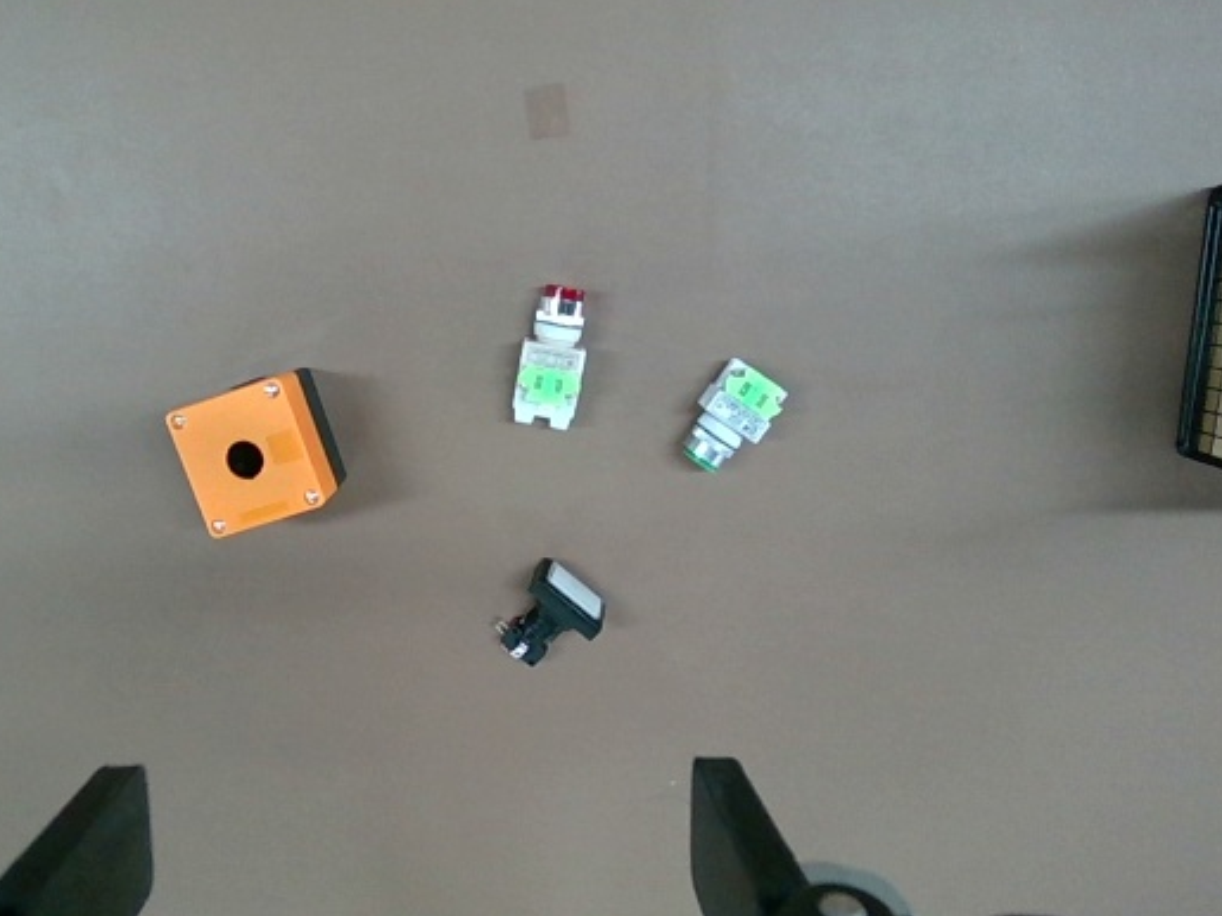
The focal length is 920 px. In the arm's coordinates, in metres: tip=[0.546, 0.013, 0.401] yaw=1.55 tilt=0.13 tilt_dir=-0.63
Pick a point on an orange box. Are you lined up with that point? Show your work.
Orange box: pixel (257, 449)
Where the gripper would land: (515, 411)
Offset right in the picture ≈ -0.148 m
Offset up in the picture ≈ -0.014 m
Picture right, in the arm's axes = (cos(yaw), sin(yaw)) = (cos(1.55), sin(1.55)) = (0.021, 1.000)
Picture up, in the arm's axes = (-sin(yaw), cos(yaw)) = (-1.000, 0.021)
Move = offset right × picture right + offset up × picture up = -0.148 × (0.021, 1.000) + (-0.014) × (-1.000, 0.021) = (0.011, -0.148) m
Target = tip + move = (0.546, 0.013) + (0.011, -0.148) = (0.557, -0.135) m
Length of the move = √(0.011² + (-0.148)²) = 0.148 m
Lined up (within 0.02 m)? 0.148 ≥ 0.02, so no
